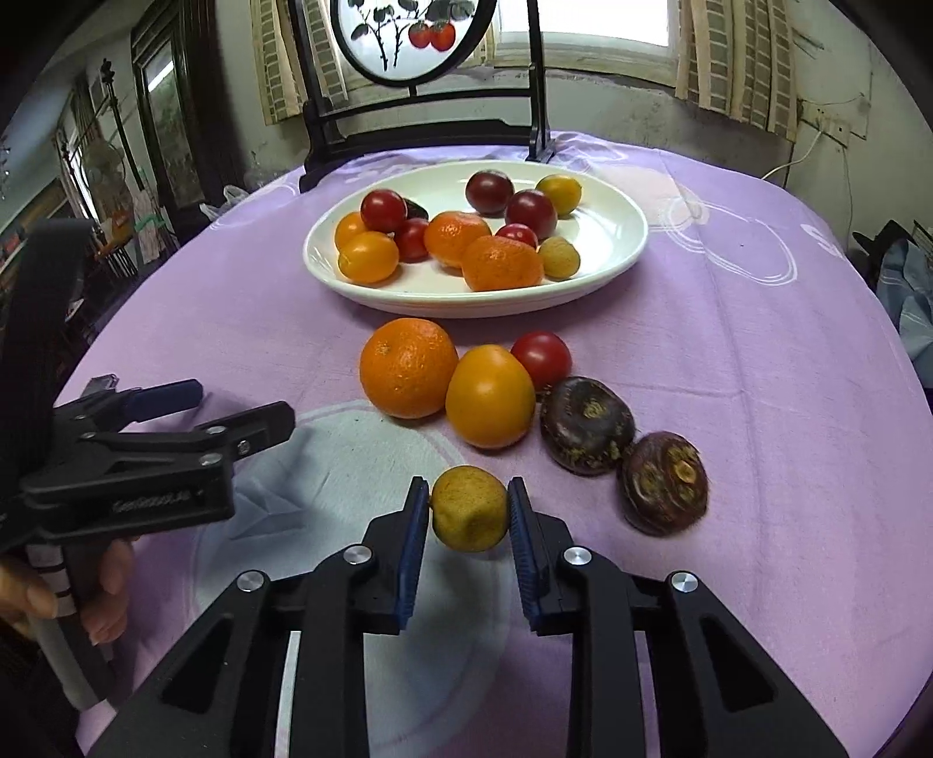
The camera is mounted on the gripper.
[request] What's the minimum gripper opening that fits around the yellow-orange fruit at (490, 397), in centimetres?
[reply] 3.5 centimetres
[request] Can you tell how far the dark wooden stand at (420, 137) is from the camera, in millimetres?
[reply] 406 millimetres
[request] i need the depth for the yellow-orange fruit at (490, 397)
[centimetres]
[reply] 13.3 centimetres
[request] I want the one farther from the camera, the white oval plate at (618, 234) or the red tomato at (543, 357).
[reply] the white oval plate
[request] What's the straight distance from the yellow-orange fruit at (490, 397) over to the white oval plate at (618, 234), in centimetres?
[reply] 18.9 centimetres
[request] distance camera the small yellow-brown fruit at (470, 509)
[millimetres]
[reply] 110 millimetres
